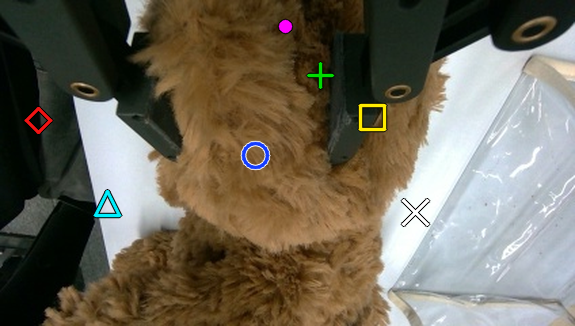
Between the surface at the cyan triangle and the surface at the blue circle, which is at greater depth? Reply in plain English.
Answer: The surface at the cyan triangle is the more distant one.
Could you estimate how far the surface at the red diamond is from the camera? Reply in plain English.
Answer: The camera is 279mm from the surface at the red diamond.
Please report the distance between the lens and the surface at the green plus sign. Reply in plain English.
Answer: It's 89mm away.
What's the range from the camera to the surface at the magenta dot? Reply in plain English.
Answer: The depth is 79mm.
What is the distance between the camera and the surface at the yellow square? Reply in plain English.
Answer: It's about 74mm away.
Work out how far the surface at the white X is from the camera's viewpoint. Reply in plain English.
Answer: Approximately 254mm.
